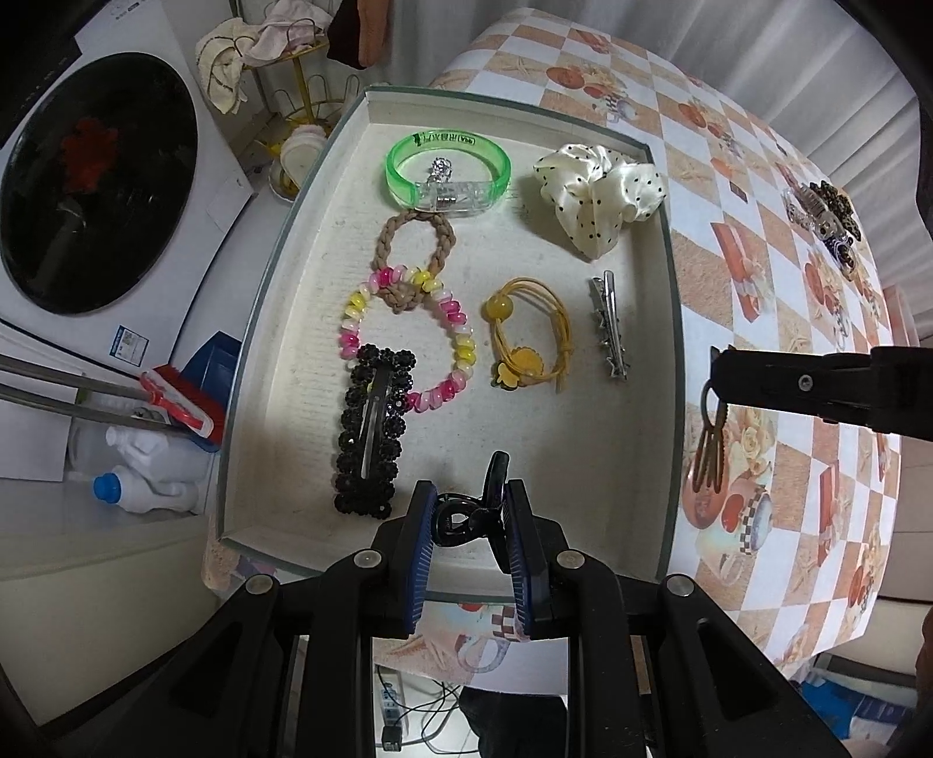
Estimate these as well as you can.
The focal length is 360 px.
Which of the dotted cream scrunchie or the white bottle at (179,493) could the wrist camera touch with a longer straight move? The white bottle.
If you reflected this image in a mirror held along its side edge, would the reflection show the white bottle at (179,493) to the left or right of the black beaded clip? Right.
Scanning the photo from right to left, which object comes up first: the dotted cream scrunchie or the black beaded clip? The dotted cream scrunchie.
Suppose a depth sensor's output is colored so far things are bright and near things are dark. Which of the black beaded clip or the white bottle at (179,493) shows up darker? The black beaded clip.
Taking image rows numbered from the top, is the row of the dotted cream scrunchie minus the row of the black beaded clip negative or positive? Negative.
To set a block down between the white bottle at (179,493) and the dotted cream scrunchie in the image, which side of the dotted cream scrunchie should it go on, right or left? Left.
